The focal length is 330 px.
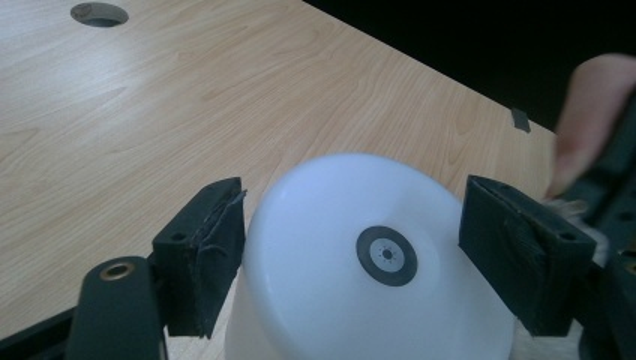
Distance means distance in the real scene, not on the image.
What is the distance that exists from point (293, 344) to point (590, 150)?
124 mm

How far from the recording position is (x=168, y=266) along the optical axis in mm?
64

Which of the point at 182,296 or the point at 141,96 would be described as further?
the point at 141,96

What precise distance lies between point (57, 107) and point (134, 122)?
53 millimetres

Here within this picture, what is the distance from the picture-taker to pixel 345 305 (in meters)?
0.089

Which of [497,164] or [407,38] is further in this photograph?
[407,38]

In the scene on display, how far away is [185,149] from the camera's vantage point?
0.812 feet

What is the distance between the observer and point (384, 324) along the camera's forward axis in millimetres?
88

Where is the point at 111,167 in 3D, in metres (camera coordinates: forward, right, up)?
(0.221, -0.140, 0.008)

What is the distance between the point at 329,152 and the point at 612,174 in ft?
0.659

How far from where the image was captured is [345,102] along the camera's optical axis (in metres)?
0.342

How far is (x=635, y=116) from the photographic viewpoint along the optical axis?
113 millimetres

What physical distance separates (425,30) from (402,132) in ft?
0.809

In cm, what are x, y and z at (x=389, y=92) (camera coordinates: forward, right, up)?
(38.0, 8.5, 10.2)

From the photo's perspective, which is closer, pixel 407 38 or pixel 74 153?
pixel 74 153

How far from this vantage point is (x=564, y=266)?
0.200 ft

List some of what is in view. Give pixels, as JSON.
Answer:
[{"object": "white cup", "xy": [360, 254]}]

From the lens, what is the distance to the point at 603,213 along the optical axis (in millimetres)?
110
